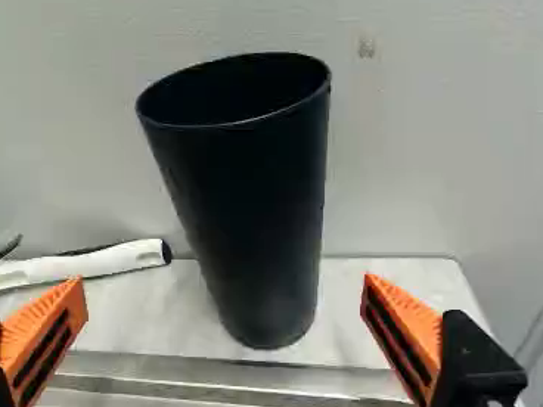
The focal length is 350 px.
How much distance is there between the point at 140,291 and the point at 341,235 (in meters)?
0.171

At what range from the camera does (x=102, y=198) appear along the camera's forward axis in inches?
11.00

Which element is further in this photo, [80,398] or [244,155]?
[80,398]

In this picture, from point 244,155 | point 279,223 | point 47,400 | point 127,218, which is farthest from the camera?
point 127,218

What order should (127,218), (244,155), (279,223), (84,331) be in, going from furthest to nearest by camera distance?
(127,218) > (84,331) > (279,223) > (244,155)

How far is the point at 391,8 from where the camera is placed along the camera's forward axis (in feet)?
0.644

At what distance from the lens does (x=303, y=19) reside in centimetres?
19.9

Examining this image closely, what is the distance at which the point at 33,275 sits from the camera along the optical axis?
0.281 meters

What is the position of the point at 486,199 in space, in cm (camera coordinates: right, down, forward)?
(14.4, -0.2, 26.4)

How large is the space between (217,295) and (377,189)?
0.135 metres

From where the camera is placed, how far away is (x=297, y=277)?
7.82 inches

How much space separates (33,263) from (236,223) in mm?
232

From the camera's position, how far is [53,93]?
22.7 centimetres

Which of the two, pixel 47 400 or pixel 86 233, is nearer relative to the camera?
pixel 47 400

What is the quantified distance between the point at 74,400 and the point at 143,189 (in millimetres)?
155

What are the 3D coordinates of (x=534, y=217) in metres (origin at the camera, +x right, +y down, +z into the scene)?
(0.179, 0.010, 0.271)

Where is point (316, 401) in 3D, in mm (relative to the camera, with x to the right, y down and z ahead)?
(25, 117, 211)

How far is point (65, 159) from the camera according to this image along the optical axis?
0.258 metres

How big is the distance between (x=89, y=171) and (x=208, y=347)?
0.163 meters

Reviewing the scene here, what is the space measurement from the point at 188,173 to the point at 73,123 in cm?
15.1

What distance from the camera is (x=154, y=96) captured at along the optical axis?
172 mm

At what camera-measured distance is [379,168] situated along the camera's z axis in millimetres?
253

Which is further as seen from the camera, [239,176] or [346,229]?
[346,229]
